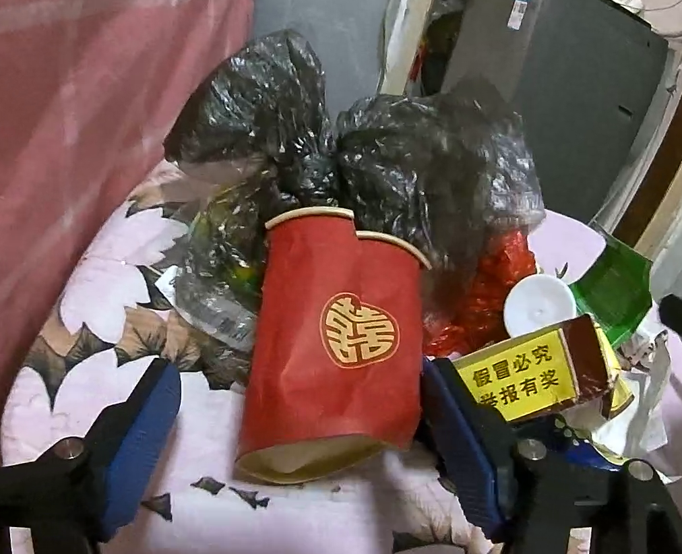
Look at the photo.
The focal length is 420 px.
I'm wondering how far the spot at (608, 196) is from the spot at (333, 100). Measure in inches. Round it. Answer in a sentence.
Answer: The distance separating the spot at (333, 100) and the spot at (608, 196) is roughly 38 inches.
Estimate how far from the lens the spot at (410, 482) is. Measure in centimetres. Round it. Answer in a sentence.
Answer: From where the picture was taken, the spot at (410, 482) is about 14 centimetres away.
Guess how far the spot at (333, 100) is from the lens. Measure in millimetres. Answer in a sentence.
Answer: From the lens, the spot at (333, 100) is about 584 millimetres away.
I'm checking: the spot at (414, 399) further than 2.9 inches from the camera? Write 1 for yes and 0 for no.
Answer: 1
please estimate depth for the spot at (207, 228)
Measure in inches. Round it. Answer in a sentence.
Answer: Seen from the camera, the spot at (207, 228) lies at a depth of 7 inches.
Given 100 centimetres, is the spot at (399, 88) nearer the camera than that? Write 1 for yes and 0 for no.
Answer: 1
